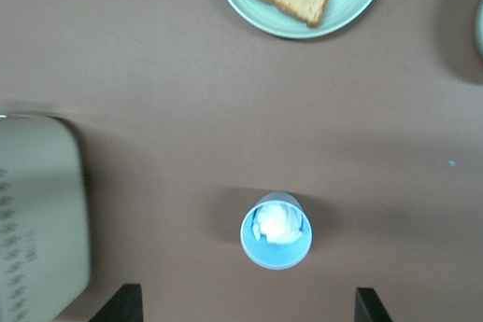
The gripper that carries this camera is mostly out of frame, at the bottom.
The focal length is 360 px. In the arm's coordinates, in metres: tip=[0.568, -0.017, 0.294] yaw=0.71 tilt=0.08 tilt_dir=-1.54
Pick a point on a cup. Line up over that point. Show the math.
Cup: pixel (276, 257)
Spot straight below the gripper: (276, 183)
Gap right in the image ≈ 0.001 m
Gap up in the image ≈ -0.076 m
Image right, in the arm's axes = (cos(yaw), sin(yaw)) = (cos(0.71), sin(0.71)) = (0.758, 0.652)
Image up, in the arm's axes = (-sin(yaw), cos(yaw)) = (-0.652, 0.758)
Move = gap right × image right + gap up × image up = 0.001 × (0.758, 0.652) + (-0.076) × (-0.652, 0.758) = (0.050, -0.057) m
New position = tip + move = (0.568, -0.017) + (0.050, -0.057) = (0.618, -0.074) m
Distance to move = √(0.050² + (-0.057)²) = 0.076 m
Lined up before moving (within 0.02 m)? 0.076 ≥ 0.02, so no
